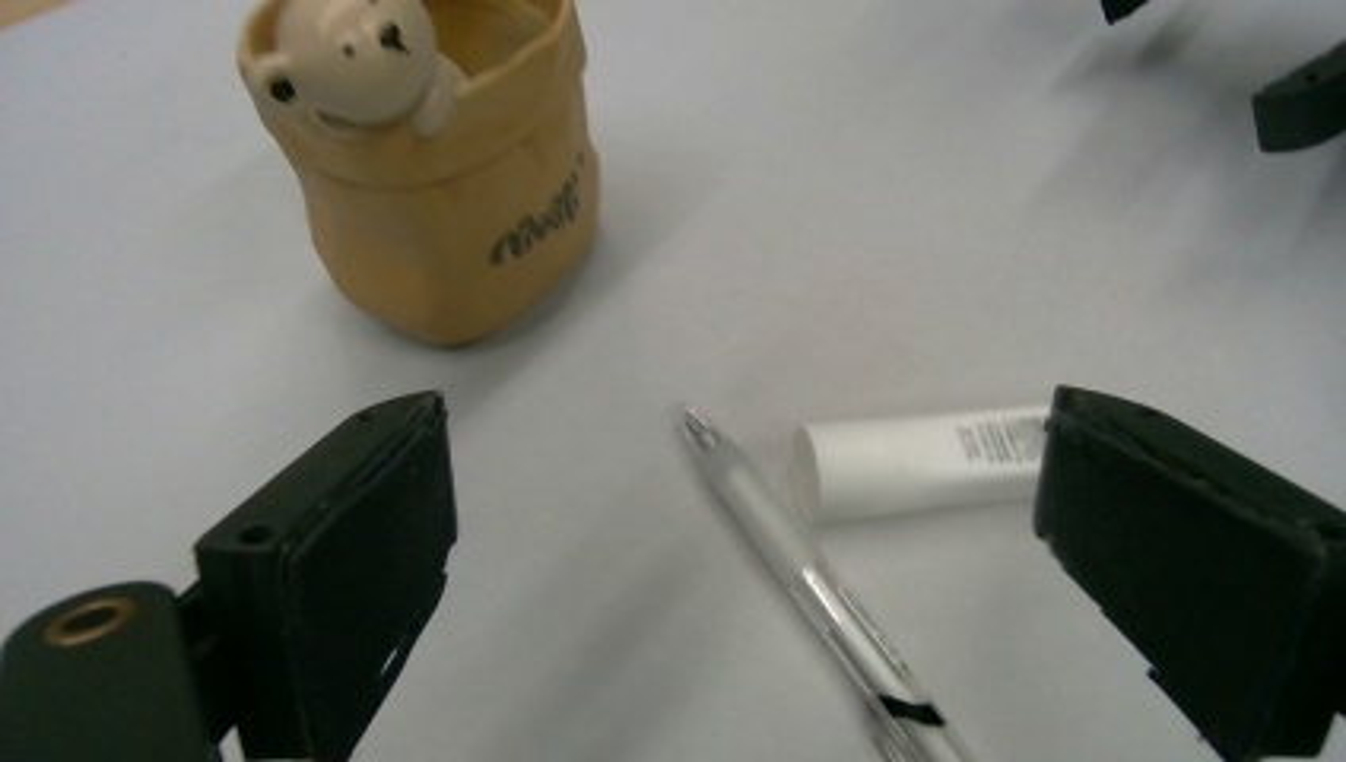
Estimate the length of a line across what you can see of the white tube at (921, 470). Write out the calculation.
Actual size: about 2.2 cm
Endpoints: (917, 416), (925, 507)
Apparent size = sqrt((925 - 917)^2 + (507 - 416)^2) = 91 px
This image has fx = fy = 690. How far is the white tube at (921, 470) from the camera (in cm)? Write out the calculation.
Depth = focal length * actual size / apparent size = 690 * 2.2 / 91 = 16.7 cm
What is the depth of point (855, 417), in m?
0.195
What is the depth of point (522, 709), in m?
0.154
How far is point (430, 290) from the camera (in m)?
0.179
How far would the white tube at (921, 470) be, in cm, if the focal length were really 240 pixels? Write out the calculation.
Depth = focal length * actual size / apparent size = 240 * 2.2 / 91 = 5.8 cm
